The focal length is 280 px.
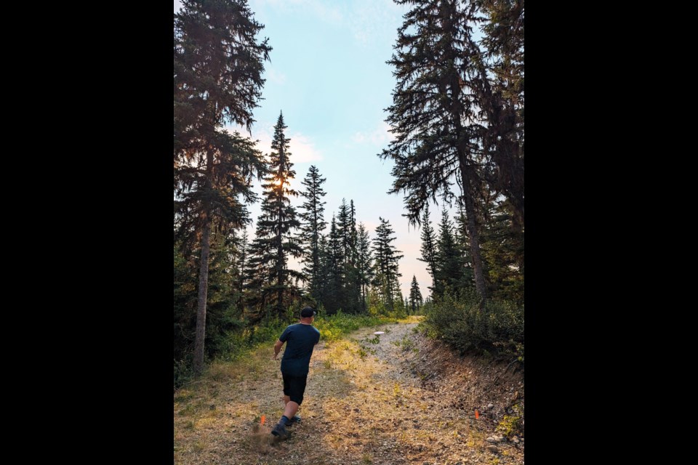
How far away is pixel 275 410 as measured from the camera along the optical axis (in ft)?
22.4

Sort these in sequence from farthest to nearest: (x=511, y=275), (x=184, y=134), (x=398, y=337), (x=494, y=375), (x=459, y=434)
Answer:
(x=398, y=337) > (x=511, y=275) > (x=184, y=134) > (x=494, y=375) > (x=459, y=434)

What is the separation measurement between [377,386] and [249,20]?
1454 centimetres

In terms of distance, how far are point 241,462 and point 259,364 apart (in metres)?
6.68

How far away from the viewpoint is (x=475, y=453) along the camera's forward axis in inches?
191

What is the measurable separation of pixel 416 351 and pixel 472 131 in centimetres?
928

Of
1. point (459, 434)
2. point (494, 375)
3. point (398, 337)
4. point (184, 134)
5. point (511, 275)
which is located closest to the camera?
point (459, 434)

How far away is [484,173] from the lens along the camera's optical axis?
1179cm

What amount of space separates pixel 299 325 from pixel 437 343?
667cm

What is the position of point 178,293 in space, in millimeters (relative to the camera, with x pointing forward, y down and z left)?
(11141, 2418, 6710)

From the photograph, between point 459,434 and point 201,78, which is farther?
point 201,78

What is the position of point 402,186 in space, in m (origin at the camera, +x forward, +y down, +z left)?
(12.98, -2.12, -2.45)

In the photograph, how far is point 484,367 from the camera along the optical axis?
7547 millimetres

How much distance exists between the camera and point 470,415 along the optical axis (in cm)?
627

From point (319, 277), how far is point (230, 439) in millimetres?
29895

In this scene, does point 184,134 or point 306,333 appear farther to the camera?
point 184,134

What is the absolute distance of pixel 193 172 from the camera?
10398mm

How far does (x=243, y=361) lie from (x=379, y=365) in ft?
17.9

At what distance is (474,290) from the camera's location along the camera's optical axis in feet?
48.5

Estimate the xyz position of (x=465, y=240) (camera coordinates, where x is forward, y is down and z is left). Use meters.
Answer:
(25.19, 0.68, -10.38)

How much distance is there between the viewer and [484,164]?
461 inches

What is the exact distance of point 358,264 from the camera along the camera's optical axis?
1676 inches

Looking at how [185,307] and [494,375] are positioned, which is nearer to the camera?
[494,375]
